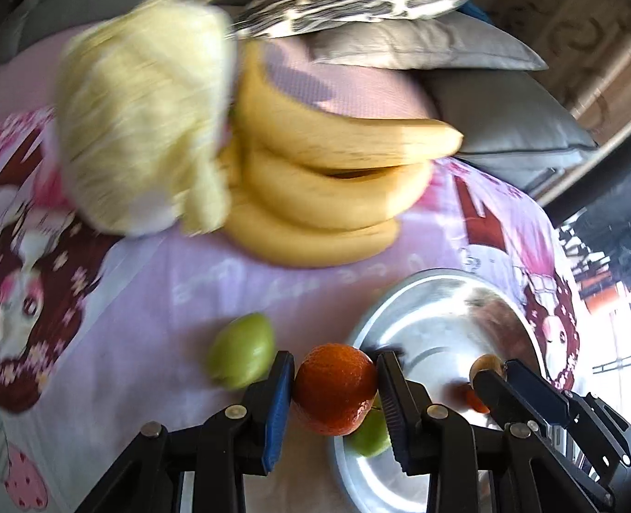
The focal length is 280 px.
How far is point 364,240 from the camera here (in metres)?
0.221

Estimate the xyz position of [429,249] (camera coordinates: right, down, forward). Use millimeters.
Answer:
(111, -8, 262)

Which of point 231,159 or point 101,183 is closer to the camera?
point 101,183

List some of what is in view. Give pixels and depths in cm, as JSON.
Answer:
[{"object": "loose green fruit", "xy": [242, 351], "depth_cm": 15.0}, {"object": "pink cartoon-printed sheet", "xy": [117, 316], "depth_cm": 16.0}, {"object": "round orange mandarin", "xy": [334, 388], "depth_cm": 9.8}]

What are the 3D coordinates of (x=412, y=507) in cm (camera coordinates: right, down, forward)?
(7.1, 18.8, 14.2)

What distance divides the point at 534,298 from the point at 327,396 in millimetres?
326

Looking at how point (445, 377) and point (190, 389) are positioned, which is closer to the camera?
point (190, 389)

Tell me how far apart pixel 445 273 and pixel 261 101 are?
181 millimetres

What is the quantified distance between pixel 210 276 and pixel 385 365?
13.9 cm

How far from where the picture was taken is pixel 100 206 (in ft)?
0.429

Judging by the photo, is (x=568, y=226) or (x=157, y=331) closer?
(x=157, y=331)

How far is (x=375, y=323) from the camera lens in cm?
18.0

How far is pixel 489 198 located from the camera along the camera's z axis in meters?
0.343

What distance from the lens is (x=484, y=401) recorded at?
117 mm

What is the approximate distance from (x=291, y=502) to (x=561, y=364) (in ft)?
1.164

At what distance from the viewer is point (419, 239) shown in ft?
0.871

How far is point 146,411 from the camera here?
0.453ft

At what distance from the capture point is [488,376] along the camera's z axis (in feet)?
0.390
